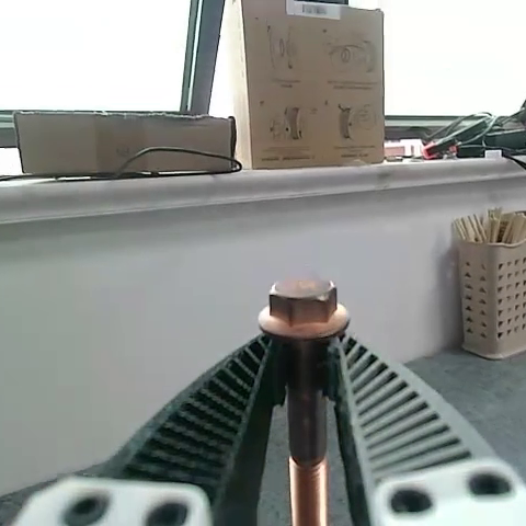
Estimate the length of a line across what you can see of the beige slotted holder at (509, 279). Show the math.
Physical size: about 16.0 cm
Edge pixels: (508, 245), (513, 354)
Apparent size = sqrt((513 - 508)^2 + (354 - 245)^2) = 109 px
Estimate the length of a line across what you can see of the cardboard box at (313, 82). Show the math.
Physical size: about 18.9 cm
Edge pixels: (232, 84), (382, 82)
Apparent size = sqrt((382 - 232)^2 + (84 - 82)^2) = 150 px
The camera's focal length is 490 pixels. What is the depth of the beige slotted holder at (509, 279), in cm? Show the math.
Distance = focal length * physical size / apparent size = 490 * 16.0 / 109 = 71.9 cm
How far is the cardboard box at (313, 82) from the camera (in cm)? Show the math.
Distance = focal length * physical size / apparent size = 490 * 18.9 / 150 = 61.7 cm
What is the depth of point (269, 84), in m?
0.56
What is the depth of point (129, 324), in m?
0.48
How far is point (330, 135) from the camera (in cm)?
60.4
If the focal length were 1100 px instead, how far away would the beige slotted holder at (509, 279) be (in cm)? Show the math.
Distance = focal length * physical size / apparent size = 1100 * 16.0 / 109 = 161.5 cm
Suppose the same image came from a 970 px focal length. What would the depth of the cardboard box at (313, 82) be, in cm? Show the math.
Distance = focal length * physical size / apparent size = 970 * 18.9 / 150 = 122.2 cm
